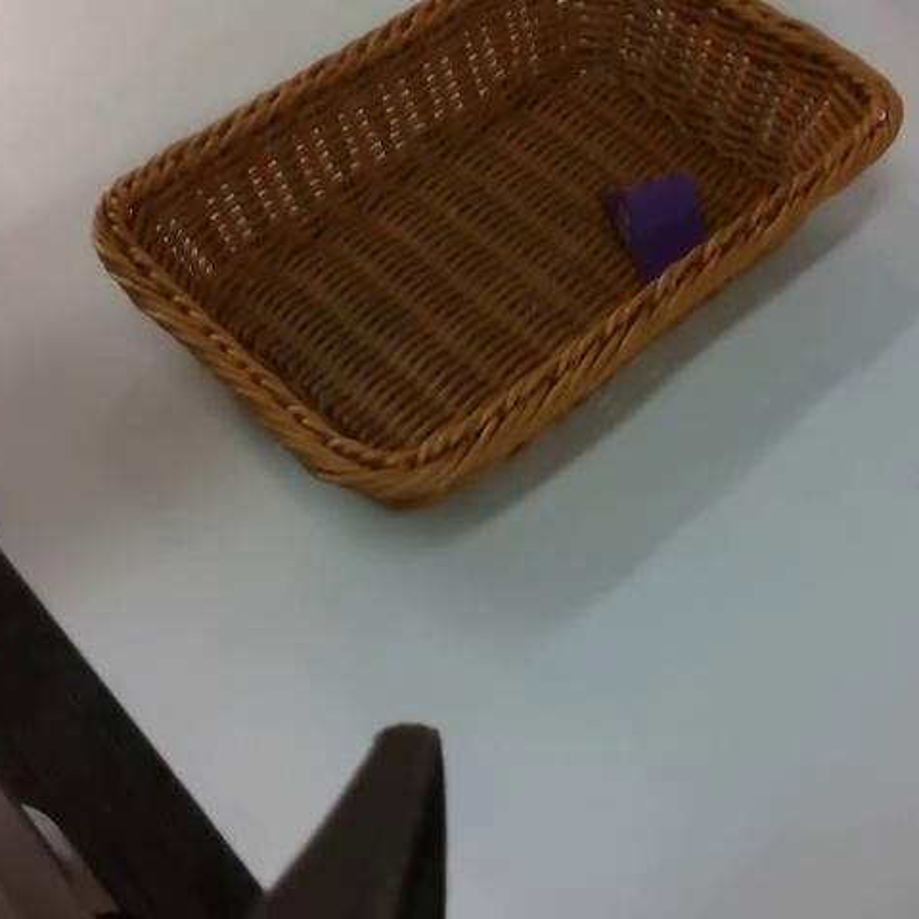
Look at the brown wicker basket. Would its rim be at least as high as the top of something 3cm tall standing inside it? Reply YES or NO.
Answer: YES
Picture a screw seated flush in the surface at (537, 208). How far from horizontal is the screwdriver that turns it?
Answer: around 90°
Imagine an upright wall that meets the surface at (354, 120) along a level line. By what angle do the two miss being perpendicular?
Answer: around 76°
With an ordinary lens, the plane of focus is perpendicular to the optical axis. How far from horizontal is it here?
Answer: around 36°
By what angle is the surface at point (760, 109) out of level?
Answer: around 74°
